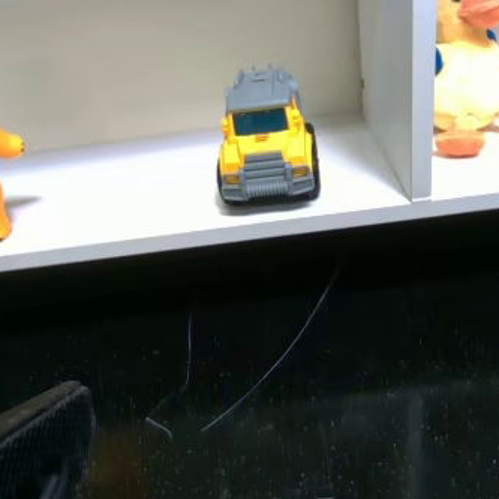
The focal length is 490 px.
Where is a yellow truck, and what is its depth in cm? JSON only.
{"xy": [267, 171], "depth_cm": 28.5}
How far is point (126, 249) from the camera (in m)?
0.303
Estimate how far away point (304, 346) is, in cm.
34.4
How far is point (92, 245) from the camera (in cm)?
30.0
